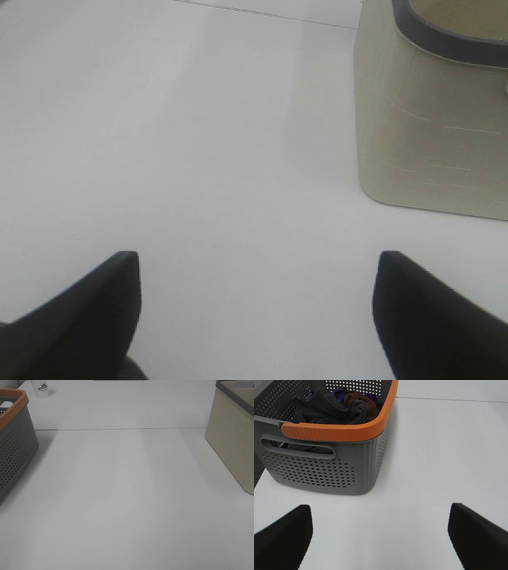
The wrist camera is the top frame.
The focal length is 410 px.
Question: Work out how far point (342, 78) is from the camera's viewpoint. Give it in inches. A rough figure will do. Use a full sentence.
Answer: The distance between the lens and point (342, 78) is 23 inches.

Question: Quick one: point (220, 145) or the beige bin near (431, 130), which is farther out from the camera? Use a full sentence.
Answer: Checking the beige bin near (431, 130) against point (220, 145), the farther from the camera turns out to be point (220, 145).

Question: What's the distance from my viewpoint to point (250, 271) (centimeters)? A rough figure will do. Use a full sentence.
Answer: Point (250, 271) is at a depth of 40 centimeters.

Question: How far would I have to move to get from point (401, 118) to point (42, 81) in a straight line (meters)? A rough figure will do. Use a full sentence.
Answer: Taking depth into account, point (401, 118) and point (42, 81) are 0.47 meters apart.

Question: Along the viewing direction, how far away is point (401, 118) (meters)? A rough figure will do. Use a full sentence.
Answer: The camera is separated from point (401, 118) by 0.35 meters.

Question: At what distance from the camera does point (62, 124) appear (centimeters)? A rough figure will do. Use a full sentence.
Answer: The depth of point (62, 124) is 51 centimeters.

